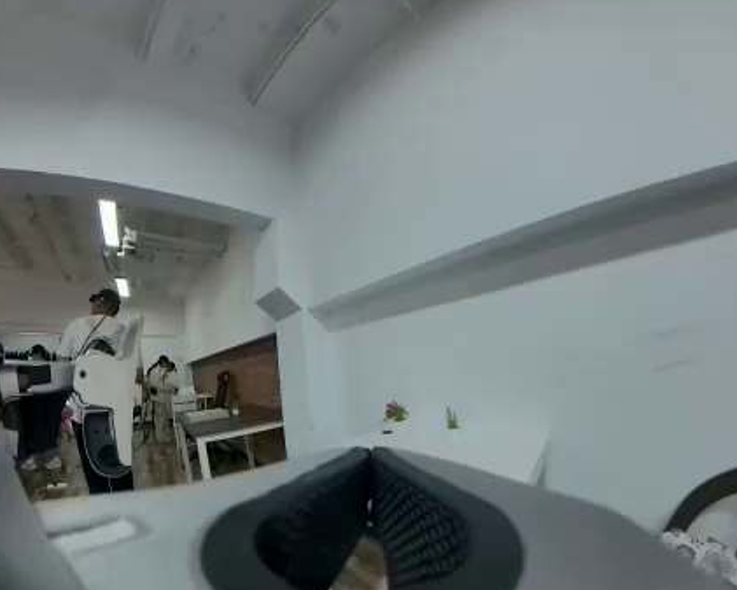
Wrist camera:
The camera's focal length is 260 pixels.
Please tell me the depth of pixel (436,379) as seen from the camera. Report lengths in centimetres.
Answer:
Around 114.4 cm.
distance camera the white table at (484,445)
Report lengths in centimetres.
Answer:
Around 81.4 cm.
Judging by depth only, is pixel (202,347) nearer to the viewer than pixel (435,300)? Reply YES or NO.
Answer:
NO.
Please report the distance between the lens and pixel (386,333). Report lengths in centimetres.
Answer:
Around 139.4 cm.
